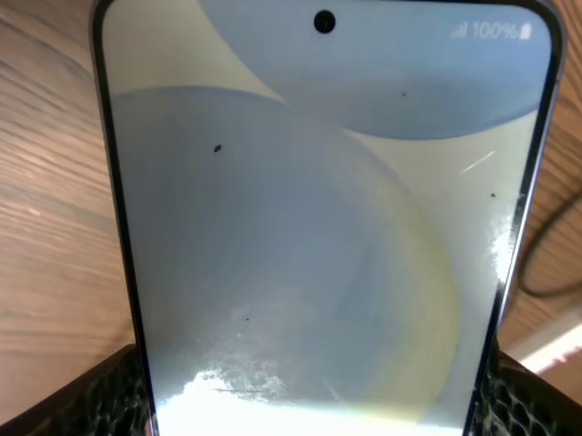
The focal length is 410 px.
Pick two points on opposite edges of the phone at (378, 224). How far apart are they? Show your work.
True size ≈ 7.3 cm
Endpoints: (119, 224), (522, 224)
Apparent size = 522 − 119 = 403 px
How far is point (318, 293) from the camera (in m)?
0.077
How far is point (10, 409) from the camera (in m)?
0.294
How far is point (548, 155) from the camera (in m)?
0.256
